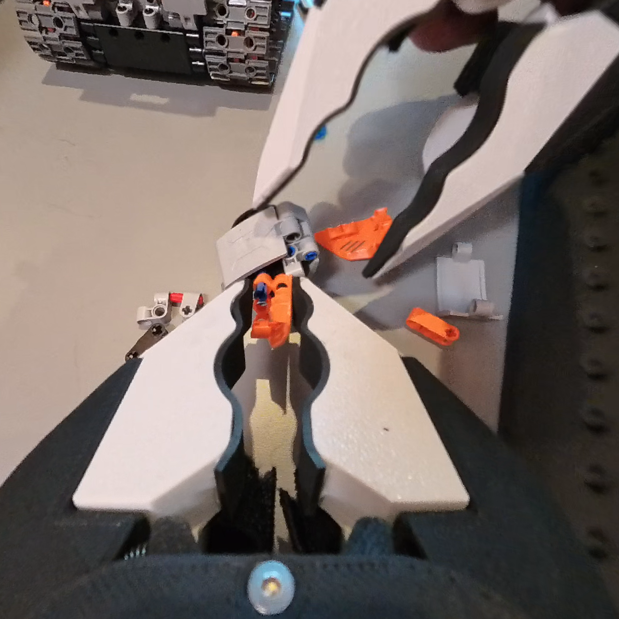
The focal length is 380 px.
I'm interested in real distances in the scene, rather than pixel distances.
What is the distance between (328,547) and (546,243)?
17.2cm

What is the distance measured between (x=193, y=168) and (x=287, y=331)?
14.6 centimetres

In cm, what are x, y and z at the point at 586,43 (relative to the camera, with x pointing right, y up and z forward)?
(7.8, 7.6, 12.0)

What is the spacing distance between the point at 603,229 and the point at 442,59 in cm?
16.7

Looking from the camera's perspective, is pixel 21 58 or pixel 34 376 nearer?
pixel 34 376

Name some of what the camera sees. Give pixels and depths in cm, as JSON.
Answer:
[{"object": "orange panel", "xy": [354, 236], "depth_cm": 20.8}, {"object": "orange beam", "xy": [433, 326], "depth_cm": 18.5}, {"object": "beige tabletop", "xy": [25, 172], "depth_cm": 21.4}, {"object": "grey panel", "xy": [460, 280], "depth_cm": 20.2}]

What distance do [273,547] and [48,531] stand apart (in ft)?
0.365

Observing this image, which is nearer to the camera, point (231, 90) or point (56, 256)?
point (56, 256)

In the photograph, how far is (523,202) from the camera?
22.9 centimetres

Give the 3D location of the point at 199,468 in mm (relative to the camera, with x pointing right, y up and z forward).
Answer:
(-20, -28, 66)

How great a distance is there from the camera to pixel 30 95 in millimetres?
241

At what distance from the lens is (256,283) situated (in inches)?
5.77

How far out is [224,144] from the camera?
0.235 m

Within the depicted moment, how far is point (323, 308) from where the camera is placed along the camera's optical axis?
11.4 cm

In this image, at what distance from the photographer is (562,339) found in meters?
0.175

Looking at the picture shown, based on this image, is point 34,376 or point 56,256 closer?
point 34,376

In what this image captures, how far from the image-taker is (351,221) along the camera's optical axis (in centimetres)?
21.6

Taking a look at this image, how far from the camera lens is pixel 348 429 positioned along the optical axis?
0.076 metres
